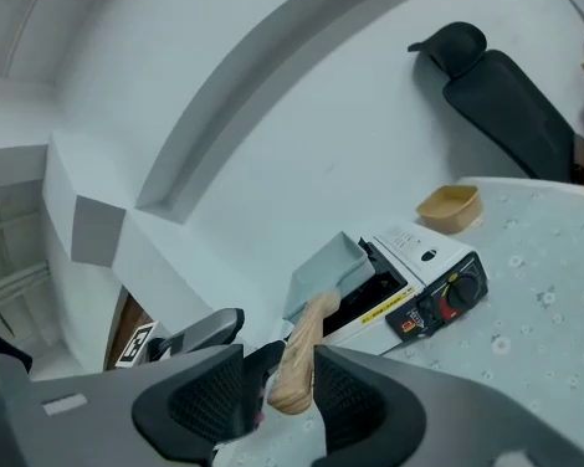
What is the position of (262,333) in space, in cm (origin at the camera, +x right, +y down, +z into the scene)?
(-11.4, 40.1, 68.3)

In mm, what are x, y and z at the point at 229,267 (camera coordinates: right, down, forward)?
(-260, 140, 744)

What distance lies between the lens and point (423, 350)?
0.192 metres

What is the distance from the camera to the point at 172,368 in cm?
6.0

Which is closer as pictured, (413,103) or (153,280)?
(413,103)

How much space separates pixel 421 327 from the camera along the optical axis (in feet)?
0.637

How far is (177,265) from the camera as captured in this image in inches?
23.18

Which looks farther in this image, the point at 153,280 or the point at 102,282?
the point at 102,282

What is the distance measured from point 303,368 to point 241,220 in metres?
0.638

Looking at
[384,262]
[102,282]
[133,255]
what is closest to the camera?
[384,262]

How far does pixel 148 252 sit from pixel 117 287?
0.562 metres

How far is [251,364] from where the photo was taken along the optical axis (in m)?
0.153

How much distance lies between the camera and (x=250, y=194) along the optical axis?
2.162ft

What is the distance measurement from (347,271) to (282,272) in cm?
48.1

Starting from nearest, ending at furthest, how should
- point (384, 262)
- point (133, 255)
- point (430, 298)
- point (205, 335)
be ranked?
point (205, 335) < point (430, 298) < point (384, 262) < point (133, 255)

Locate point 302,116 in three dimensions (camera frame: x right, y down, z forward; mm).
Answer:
(38, -380, 570)

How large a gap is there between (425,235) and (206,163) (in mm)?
712

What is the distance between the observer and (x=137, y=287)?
2.151 ft

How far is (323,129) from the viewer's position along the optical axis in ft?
1.867

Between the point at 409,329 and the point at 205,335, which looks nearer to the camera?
the point at 205,335

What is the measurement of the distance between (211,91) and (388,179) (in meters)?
0.613

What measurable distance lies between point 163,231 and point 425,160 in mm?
952

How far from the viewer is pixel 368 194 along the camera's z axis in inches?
23.16
